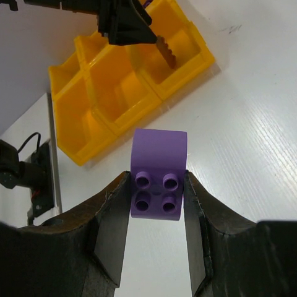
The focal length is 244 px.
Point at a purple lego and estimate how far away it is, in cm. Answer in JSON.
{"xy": [158, 186], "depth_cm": 14.3}
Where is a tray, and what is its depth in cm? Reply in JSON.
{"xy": [112, 93], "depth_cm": 57.4}
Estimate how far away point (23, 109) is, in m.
0.81
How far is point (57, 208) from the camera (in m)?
0.57
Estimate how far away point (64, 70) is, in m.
0.70
